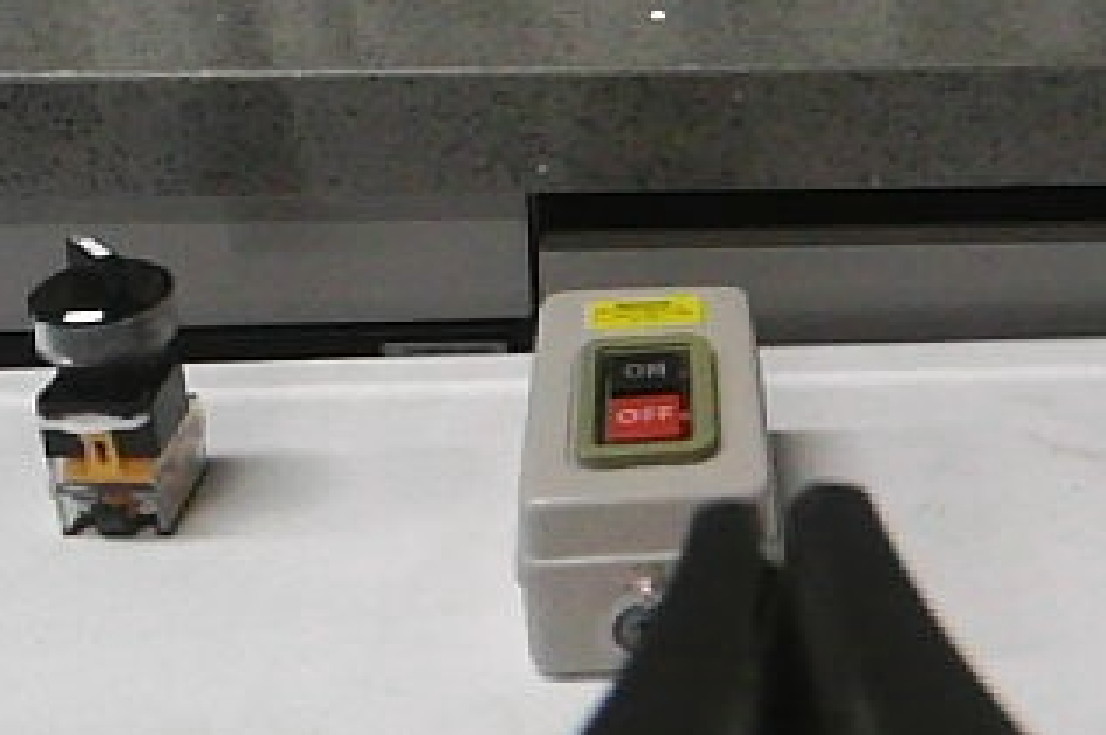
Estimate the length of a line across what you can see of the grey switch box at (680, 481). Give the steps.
Real size ≈ 5.5 cm
Opposite edges: (523, 481), (768, 481)
Size in the image = 768 - 523 = 245 px
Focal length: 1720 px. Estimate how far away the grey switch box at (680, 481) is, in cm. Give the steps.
Distance from the camera = focal length · real size / size in the image = 1720 · 5.5 / 245 = 38.6 cm
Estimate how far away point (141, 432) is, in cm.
43.5
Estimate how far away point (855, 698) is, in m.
0.085
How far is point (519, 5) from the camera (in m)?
0.560
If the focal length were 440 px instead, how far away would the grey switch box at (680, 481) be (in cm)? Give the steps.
Distance from the camera = focal length · real size / size in the image = 440 · 5.5 / 245 = 9.9 cm
